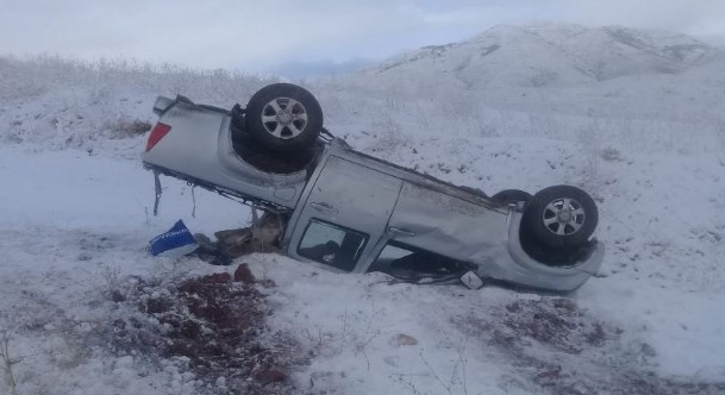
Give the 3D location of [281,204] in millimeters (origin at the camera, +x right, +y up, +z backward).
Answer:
(-785, -64, -6773)

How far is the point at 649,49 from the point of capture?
3913 cm

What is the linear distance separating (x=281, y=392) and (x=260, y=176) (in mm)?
2643

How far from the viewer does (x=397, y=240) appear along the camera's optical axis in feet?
22.3

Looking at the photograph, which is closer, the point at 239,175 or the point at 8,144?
the point at 239,175

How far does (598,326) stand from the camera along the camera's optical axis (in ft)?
21.4

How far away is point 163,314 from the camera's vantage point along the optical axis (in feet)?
17.9

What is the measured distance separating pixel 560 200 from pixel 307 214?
2.57 metres

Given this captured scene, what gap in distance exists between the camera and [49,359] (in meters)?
4.45

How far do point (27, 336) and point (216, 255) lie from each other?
240cm

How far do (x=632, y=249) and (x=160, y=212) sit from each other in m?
6.08

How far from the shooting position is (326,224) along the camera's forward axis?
6.77m

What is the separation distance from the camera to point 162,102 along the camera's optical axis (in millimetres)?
6842

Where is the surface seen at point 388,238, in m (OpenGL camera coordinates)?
(0.25, -0.40, -6.77)

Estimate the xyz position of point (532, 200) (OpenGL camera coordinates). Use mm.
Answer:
(1742, -30, -7133)

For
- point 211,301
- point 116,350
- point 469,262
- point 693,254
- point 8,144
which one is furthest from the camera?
point 8,144

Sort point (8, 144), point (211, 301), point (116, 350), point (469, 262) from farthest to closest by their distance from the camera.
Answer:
point (8, 144) → point (469, 262) → point (211, 301) → point (116, 350)

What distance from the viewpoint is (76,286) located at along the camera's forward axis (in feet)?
18.8

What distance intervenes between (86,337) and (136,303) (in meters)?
0.72

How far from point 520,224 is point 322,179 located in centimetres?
209

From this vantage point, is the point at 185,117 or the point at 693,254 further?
the point at 693,254

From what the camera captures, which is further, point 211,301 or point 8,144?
point 8,144

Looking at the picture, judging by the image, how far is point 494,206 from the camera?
7.12 metres
